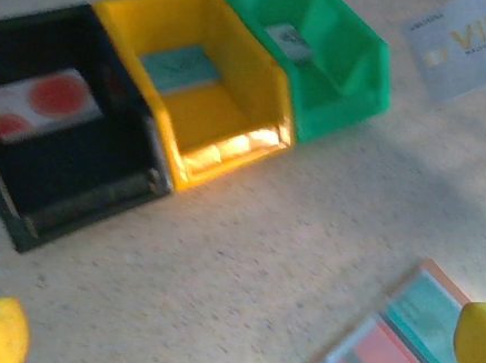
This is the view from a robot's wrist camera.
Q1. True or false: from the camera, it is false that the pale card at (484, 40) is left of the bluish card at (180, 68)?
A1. true

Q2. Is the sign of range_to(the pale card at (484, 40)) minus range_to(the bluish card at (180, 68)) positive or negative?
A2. negative

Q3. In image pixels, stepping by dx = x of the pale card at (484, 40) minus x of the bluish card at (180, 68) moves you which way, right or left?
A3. right

